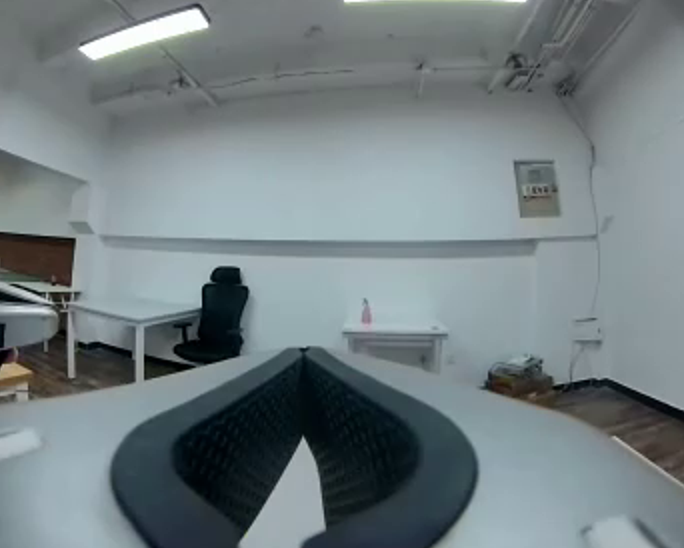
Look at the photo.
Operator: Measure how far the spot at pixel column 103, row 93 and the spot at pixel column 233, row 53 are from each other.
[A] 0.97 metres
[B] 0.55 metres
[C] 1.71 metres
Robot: [C]
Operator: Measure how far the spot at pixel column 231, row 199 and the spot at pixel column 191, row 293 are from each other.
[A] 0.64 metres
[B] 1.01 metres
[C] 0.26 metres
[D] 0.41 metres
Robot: [B]
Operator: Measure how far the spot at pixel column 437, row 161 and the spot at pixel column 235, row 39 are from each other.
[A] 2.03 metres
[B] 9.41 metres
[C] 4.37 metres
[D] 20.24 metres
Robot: [A]
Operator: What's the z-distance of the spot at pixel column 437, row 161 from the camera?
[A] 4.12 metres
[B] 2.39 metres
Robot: [B]
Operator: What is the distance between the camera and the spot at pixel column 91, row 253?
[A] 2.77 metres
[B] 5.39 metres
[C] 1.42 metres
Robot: [A]
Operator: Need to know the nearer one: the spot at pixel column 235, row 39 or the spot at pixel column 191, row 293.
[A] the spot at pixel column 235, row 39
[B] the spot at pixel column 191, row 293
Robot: [A]
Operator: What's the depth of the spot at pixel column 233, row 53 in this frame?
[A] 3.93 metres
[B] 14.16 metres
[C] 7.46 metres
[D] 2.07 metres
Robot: [D]
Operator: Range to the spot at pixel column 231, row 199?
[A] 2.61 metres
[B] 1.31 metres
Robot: [A]
